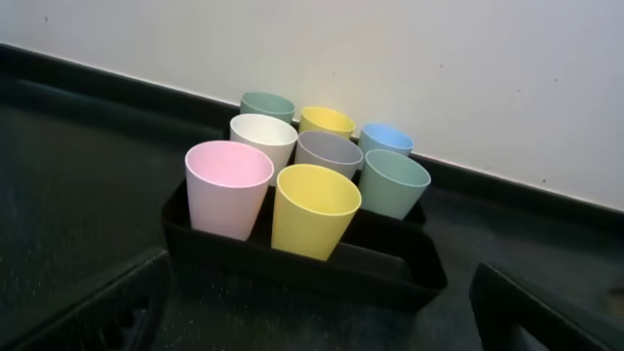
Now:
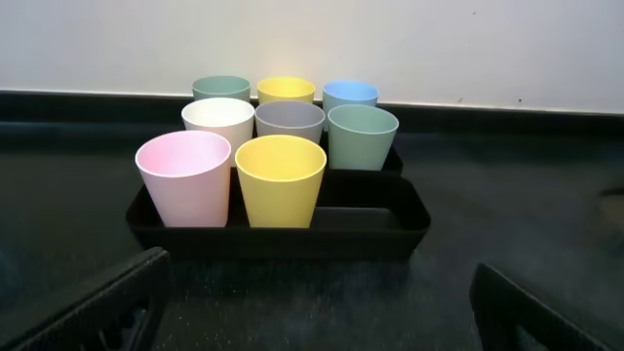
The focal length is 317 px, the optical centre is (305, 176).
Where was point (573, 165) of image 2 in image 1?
[588, 257]
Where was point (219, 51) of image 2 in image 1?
[273, 71]
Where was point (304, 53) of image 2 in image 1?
[351, 90]
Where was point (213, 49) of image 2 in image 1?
[267, 67]
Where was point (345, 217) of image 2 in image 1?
[361, 258]
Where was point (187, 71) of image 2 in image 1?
[238, 82]
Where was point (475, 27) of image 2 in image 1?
[518, 104]
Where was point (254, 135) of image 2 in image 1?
[292, 158]
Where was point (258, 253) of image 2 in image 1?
[276, 274]
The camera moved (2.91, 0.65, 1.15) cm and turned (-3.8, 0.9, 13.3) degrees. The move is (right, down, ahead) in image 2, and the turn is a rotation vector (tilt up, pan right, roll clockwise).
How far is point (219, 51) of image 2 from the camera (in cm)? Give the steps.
Match in image 1: (273, 71)
Lens distortion: small
Without the rotation = (273, 71) rotated by (3.8, -0.9, -13.3) degrees = (241, 58)
Disparity in x = 241 − 219 = 22 px
Pixels from centre = 241 − 305 = -64 px
Depth = (focal length × move right − pixels from centre × move ahead) / disparity = (317 × 2.91 − (-64) × 1.15) / 22 = (922.47 − (-73.6)) / 22 = 996.07 / 22 = 45.3 cm
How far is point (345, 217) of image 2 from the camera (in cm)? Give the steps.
Match in image 1: (361, 258)
Lens distortion: small
Without the rotation = (361, 258) rotated by (3.8, -0.9, -13.3) degrees = (370, 222)
Disparity in x = 370 − 345 = 25 px
Pixels from centre = 370 − 305 = 65 px
Depth = (focal length × move right − pixels from centre × move ahead) / disparity = (317 × 2.91 − 65 × 1.15) / 25 = (922.47 − 74.75) / 25 = 847.72 / 25 = 33.9 cm
